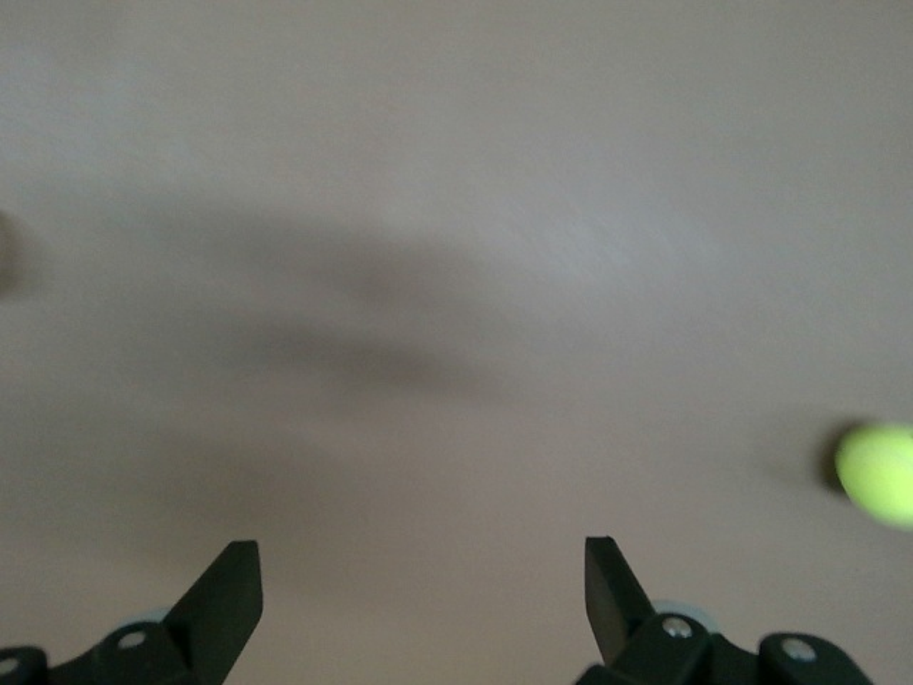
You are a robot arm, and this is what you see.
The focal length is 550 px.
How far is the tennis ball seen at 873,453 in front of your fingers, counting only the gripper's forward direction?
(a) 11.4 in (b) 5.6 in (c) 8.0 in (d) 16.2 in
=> c
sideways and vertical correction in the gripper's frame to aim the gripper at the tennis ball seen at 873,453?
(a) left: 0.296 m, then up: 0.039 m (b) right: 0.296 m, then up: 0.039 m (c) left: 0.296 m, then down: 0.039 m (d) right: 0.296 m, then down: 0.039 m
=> d
